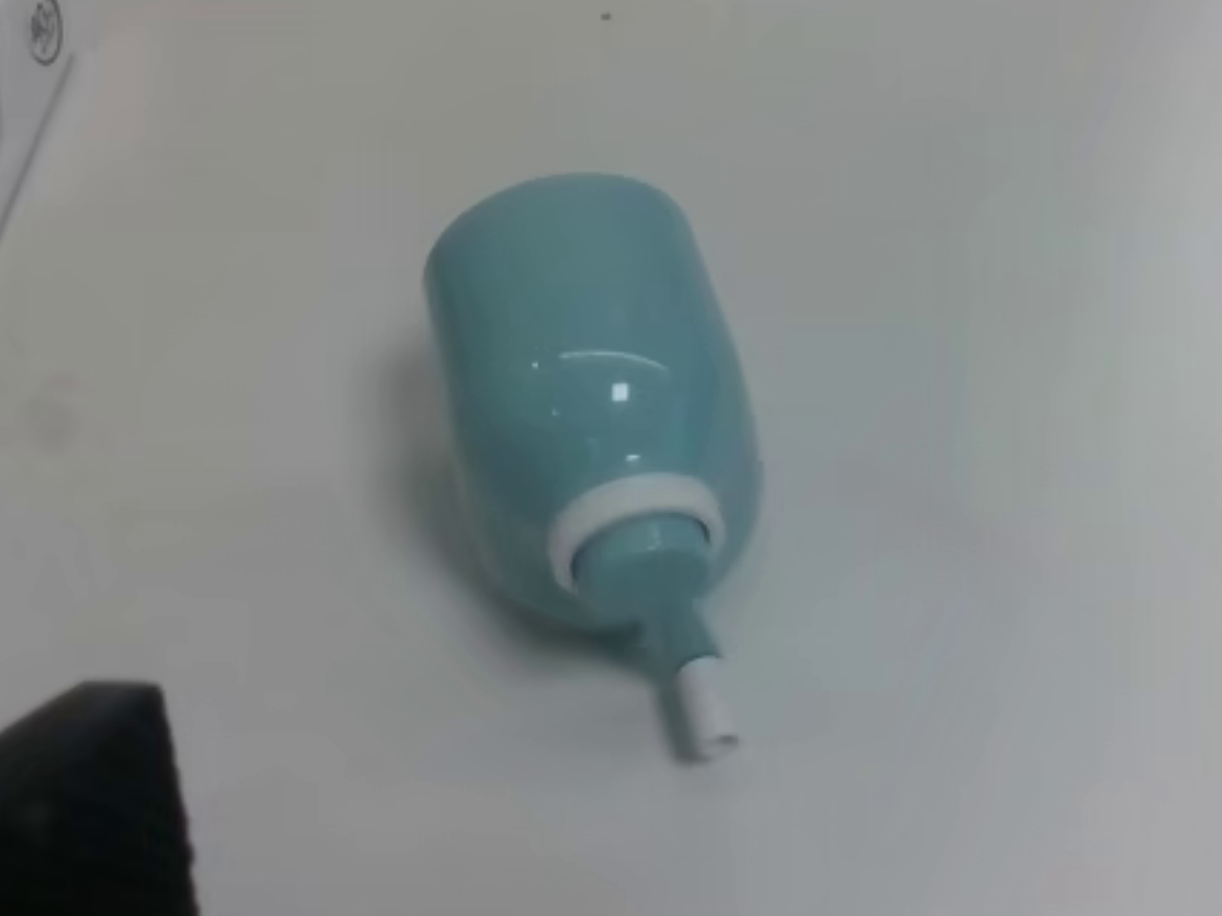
### If this photo were printed on thin paper and held up to a light, would the stapler look to the right or left of the sharpener when seen from the front?
A) left
B) right
A

### If this photo were rotated 90 degrees counterclockwise, would the sharpener be above or below the stapler?
A) below
B) above
B

### With image rows numbered from the top starting at zero, is the row number of the sharpener smaller than that of the stapler?
A) no
B) yes
A

